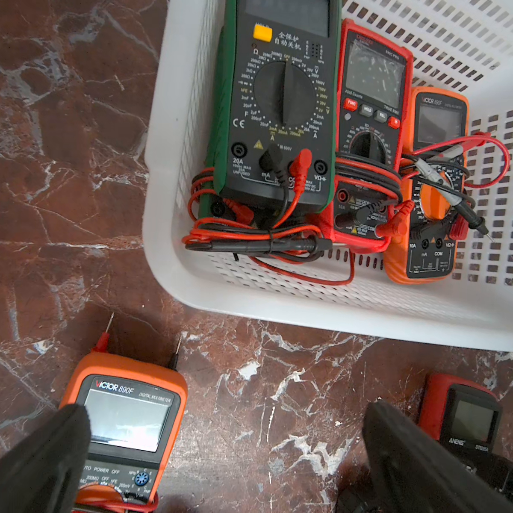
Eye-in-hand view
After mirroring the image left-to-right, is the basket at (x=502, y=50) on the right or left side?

Left

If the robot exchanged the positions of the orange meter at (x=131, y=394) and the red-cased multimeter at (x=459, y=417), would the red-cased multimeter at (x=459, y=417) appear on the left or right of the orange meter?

Left

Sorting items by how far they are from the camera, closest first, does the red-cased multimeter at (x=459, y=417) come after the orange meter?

Yes

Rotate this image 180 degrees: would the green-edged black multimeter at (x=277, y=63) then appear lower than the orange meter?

Yes

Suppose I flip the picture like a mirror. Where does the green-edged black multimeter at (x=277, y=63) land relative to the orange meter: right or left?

Left

